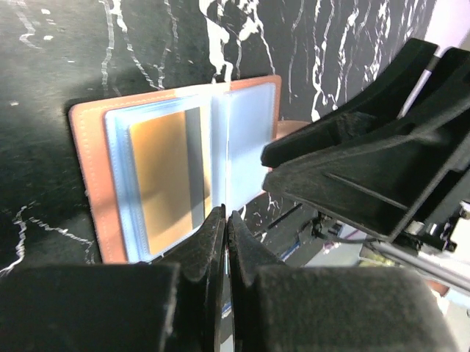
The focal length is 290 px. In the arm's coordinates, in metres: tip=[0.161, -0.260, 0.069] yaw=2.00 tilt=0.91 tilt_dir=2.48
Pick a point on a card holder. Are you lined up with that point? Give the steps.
Card holder: pixel (185, 153)
Where the gripper would land if lowered vertically: (173, 186)
Error right in the picture ≈ 0.011 m
Error up in the picture ≈ 0.018 m
Picture right, in the arm's axes = (cos(yaw), sin(yaw)) = (cos(2.00), sin(2.00)) = (-0.416, 0.909)
Picture up, in the arm's axes = (-sin(yaw), cos(yaw)) = (-0.909, -0.416)
Move = error right × picture right + error up × picture up = 0.011 × (-0.416, 0.909) + 0.018 × (-0.909, -0.416) = (-0.021, 0.003) m
Target = tip + move = (0.161, -0.260) + (-0.021, 0.003) = (0.140, -0.257) m
Length of the move = √((-0.021)² + 0.003²) = 0.021 m
Lined up (within 0.02 m)? 0.021 ≥ 0.02, so no
